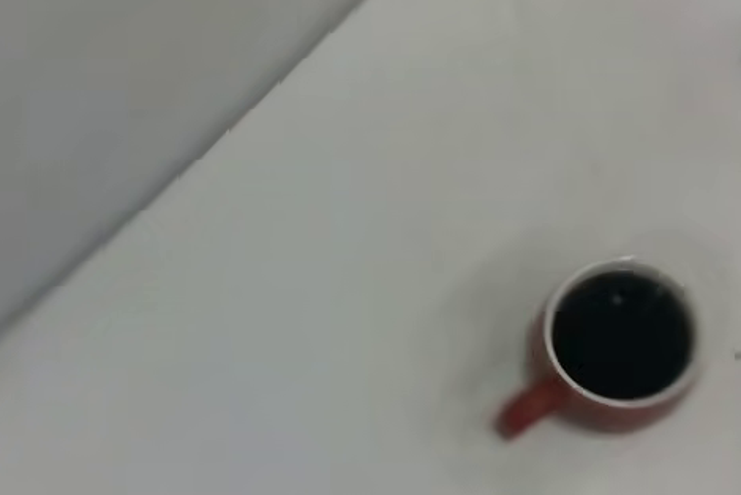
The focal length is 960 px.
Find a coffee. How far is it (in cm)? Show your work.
Pixel: (623, 336)
Opposite edges: (552, 335), (692, 335)
Apparent size = 692 - 552 = 140 px
Actual size ≈ 7.1 cm
Depth = focal length * actual size / apparent size = 960 * 7.1 / 140 = 48.7 cm
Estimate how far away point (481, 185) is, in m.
0.631
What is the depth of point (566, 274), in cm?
60.8
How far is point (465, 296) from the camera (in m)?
0.617
